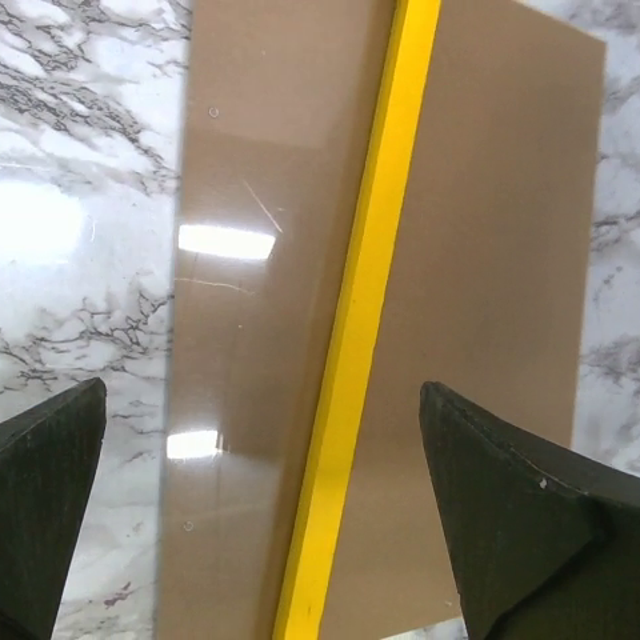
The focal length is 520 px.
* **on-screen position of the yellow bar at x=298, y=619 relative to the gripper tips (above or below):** below
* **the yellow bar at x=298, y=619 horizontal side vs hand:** right
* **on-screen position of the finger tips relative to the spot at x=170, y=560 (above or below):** above
